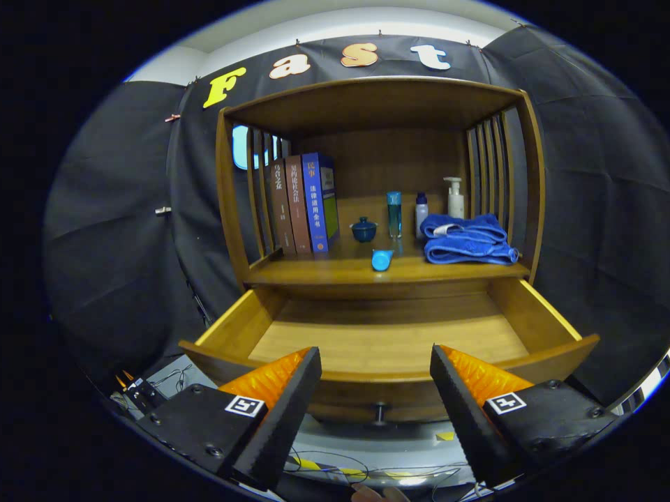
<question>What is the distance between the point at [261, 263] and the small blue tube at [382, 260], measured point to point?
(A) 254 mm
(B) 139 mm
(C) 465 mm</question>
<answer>(A) 254 mm</answer>
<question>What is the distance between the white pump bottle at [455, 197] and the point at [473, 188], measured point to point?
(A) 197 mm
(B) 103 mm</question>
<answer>(B) 103 mm</answer>
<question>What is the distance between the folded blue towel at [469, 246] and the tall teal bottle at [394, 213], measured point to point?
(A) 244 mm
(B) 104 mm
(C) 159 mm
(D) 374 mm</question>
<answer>(A) 244 mm</answer>
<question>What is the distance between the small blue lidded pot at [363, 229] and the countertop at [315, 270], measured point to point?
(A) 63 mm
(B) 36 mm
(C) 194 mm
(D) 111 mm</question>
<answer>(C) 194 mm</answer>
